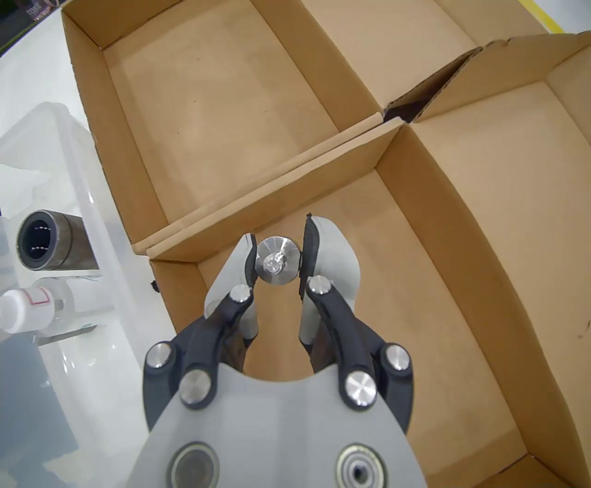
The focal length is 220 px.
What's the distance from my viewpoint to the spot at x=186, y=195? 22.9 cm
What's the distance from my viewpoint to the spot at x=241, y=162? 22.9 cm
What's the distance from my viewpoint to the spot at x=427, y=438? 18.0 cm
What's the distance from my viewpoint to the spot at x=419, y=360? 19.0 cm
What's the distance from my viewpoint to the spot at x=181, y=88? 24.7 cm
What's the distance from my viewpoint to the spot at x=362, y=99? 16.7 cm
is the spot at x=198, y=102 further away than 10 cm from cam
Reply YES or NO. YES
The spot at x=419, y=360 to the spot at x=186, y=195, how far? 27.5 cm
